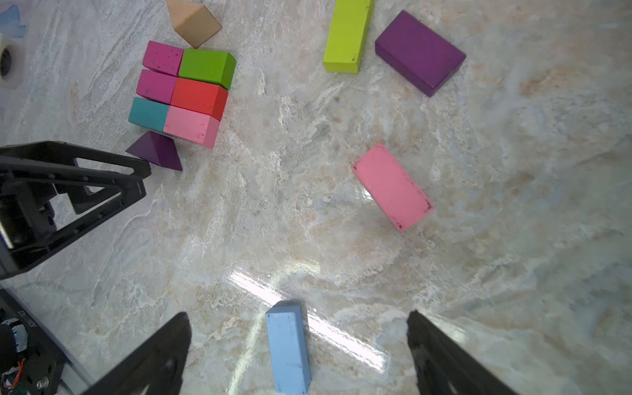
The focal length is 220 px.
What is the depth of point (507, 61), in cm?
16.0
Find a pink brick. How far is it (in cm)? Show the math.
Pixel: (391, 187)
Opposite edges: (375, 200), (407, 174)
Apparent size = sqrt((407 - 375)^2 + (200 - 174)^2) = 41 px
Actual size ≈ 2.9 cm
Depth = focal length * actual size / apparent size = 220 * 2.9 / 41 = 15.6 cm
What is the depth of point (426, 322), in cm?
8.3
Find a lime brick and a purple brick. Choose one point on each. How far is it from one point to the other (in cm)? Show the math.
Lime brick: at (209, 66), depth ≈ 23.0 cm
Purple brick: at (424, 58), depth ≈ 16.5 cm
Offset in the image plane ≈ 19.0 cm
Depth offset = 23.0 - 16.5 = 6.5 cm
Straight-line distance = sqrt(offset in the image plane^2 + depth offset^2) = sqrt(19.0^2 + 6.5^2) = 20.1 cm
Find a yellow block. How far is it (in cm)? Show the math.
Pixel: (350, 21)
Opposite edges: (329, 31), (365, 38)
Apparent size = sqrt((365 - 329)^2 + (38 - 31)^2) = 37 px
Actual size ≈ 3.1 cm
Depth = focal length * actual size / apparent size = 220 * 3.1 / 37 = 18.4 cm
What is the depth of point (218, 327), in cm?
22.5
